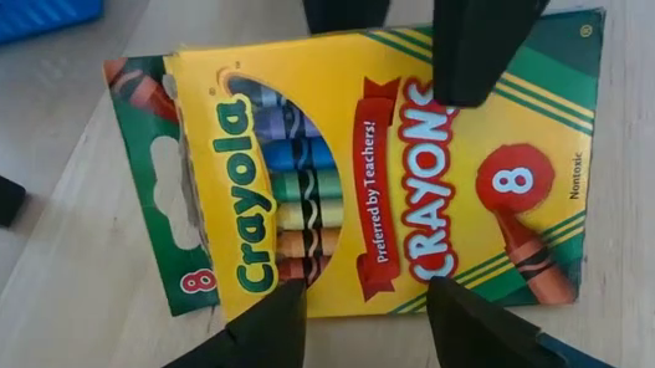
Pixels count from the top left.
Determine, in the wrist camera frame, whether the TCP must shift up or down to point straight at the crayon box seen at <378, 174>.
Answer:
up
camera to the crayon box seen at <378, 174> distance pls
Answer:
89 millimeters
